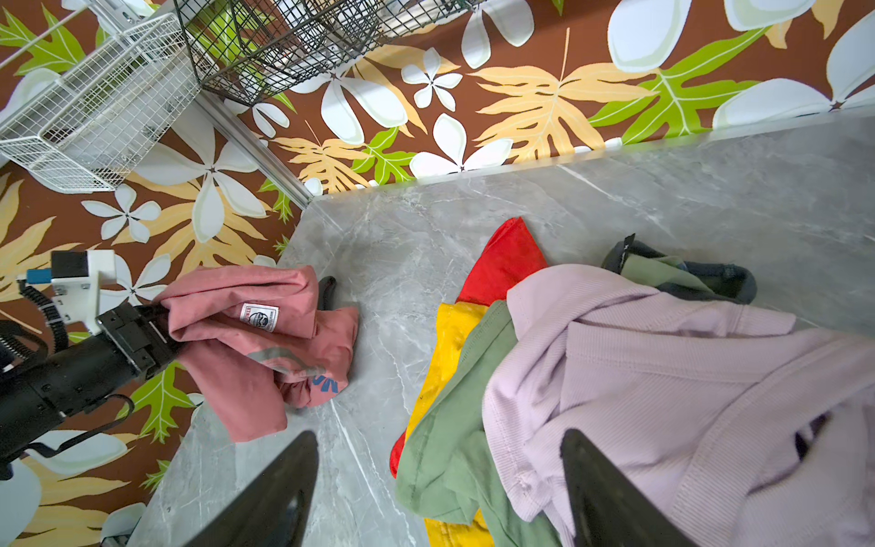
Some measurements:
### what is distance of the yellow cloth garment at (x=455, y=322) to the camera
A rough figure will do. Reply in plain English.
The yellow cloth garment at (x=455, y=322) appears at a camera distance of 0.35m.

